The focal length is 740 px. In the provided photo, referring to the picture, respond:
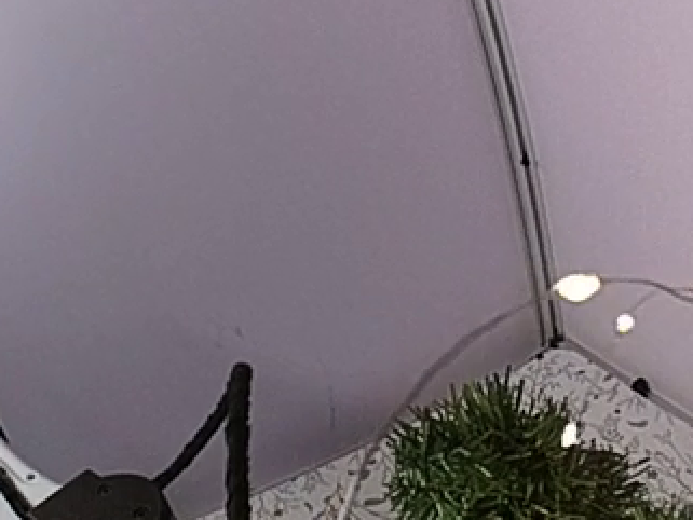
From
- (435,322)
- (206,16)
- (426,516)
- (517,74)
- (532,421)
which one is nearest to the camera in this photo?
(532,421)

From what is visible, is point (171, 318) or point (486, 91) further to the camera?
point (486, 91)

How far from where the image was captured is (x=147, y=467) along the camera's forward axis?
945 millimetres

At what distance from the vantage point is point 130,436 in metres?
0.922

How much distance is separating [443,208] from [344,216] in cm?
14.5

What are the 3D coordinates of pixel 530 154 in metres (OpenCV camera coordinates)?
(0.254, -0.141, 0.990)

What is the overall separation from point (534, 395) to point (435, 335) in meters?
0.169

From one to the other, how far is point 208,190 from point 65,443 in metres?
0.381

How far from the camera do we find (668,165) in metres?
0.745

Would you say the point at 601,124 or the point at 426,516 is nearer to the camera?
the point at 426,516

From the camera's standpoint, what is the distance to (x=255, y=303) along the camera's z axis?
928mm

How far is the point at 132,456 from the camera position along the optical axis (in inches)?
36.66

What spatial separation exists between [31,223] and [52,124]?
4.67 inches

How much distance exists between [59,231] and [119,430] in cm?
28.1

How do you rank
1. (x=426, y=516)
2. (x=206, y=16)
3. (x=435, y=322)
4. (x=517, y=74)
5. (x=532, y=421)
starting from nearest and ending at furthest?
1. (x=532, y=421)
2. (x=426, y=516)
3. (x=206, y=16)
4. (x=517, y=74)
5. (x=435, y=322)

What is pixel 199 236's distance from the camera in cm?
87.2

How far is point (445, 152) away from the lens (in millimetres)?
968

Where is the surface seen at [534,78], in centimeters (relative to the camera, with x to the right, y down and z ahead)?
(24.6, -22.7, 91.2)

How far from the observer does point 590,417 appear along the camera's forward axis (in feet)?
2.959

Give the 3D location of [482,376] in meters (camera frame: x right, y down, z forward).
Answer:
(0.209, 0.178, 1.111)

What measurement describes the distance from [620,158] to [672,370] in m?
0.275

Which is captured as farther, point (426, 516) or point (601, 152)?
point (601, 152)

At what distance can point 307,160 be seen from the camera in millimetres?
896
